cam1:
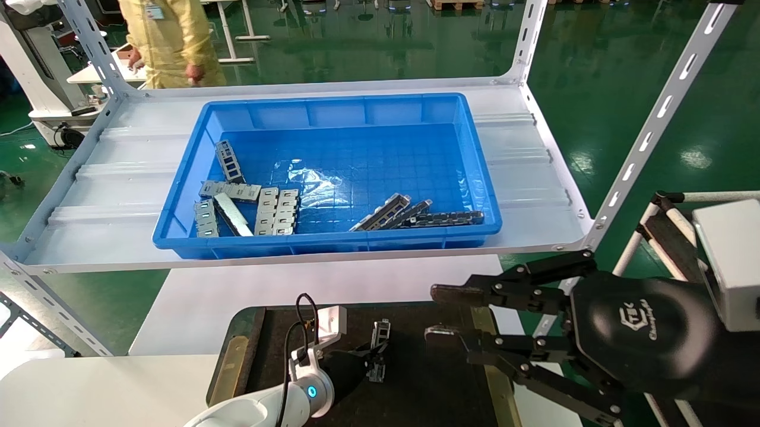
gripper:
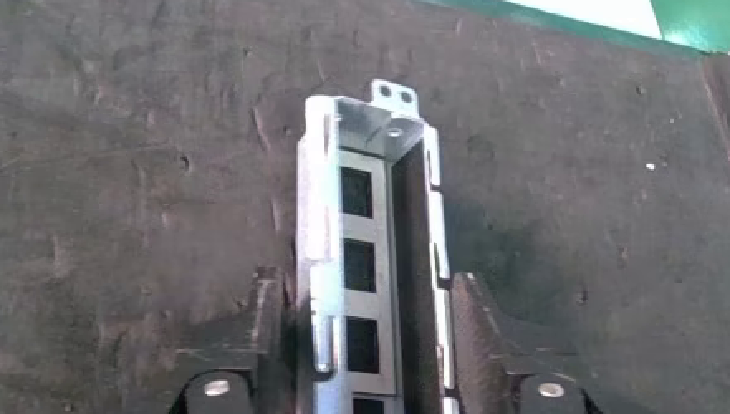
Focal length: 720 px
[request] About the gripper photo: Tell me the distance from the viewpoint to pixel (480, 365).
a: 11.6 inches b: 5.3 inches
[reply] b
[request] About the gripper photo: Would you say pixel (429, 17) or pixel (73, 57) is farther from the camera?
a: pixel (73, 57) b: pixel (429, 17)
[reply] b
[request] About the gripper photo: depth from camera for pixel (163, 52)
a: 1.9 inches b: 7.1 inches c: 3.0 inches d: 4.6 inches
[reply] b
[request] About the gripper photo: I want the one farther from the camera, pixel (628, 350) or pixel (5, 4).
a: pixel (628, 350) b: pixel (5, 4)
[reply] a
